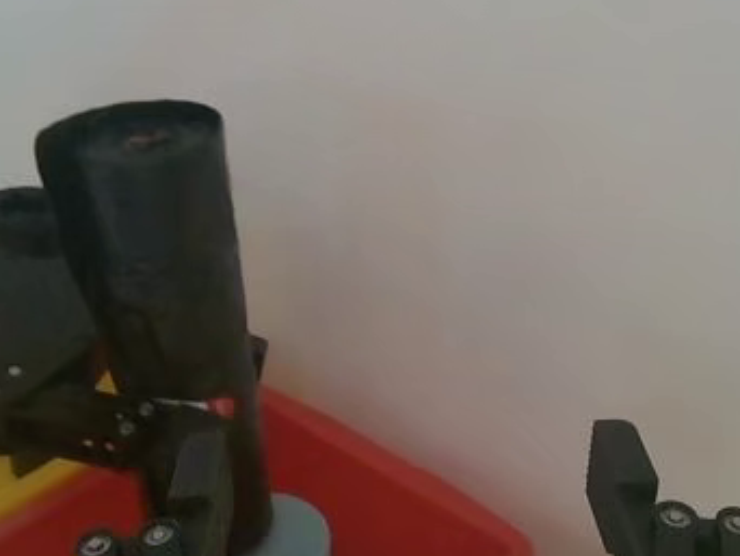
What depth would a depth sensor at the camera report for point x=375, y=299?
roughly 417 millimeters
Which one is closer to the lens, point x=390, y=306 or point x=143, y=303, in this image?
point x=143, y=303
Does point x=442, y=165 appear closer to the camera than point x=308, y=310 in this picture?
yes
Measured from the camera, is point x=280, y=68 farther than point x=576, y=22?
yes
